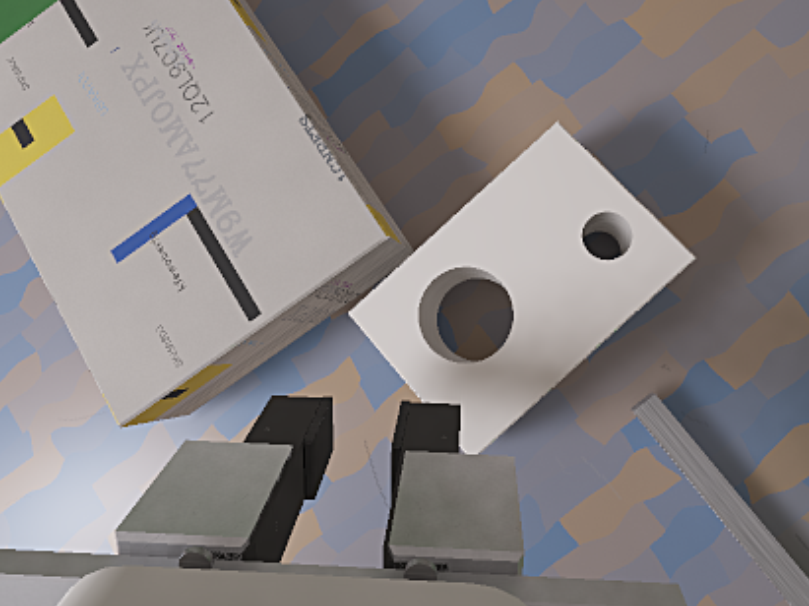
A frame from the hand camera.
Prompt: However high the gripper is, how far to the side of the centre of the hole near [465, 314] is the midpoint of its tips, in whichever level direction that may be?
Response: 0.034m

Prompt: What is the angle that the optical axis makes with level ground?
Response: 76 deg

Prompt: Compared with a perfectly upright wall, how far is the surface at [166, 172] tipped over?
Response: 90 deg

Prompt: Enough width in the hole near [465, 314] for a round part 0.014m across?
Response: yes

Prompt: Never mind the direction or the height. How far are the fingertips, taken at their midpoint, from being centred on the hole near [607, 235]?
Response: 0.077m

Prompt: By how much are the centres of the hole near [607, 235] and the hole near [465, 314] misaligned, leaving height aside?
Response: 0.045m

